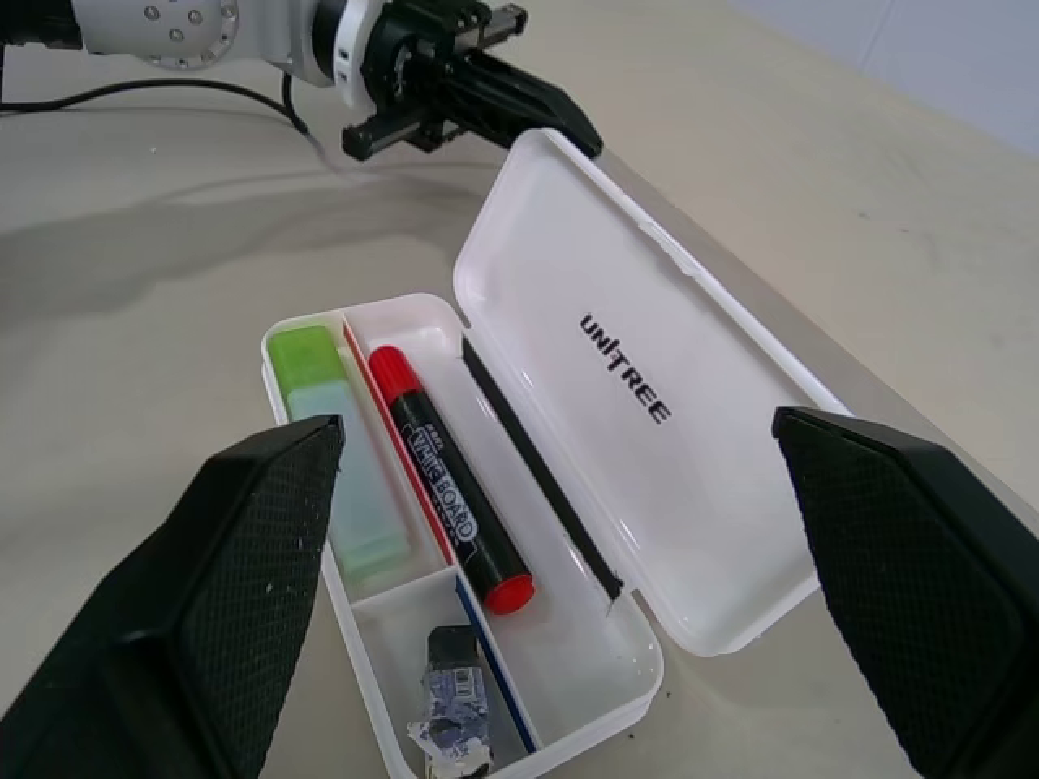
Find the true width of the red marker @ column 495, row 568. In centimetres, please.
roughly 1.7 cm
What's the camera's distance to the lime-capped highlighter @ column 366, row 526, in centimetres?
roughly 23.4 cm
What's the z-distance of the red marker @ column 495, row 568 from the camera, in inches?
roughly 8.2 in
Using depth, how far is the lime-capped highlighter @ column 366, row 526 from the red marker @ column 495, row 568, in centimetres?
roughly 5.5 cm
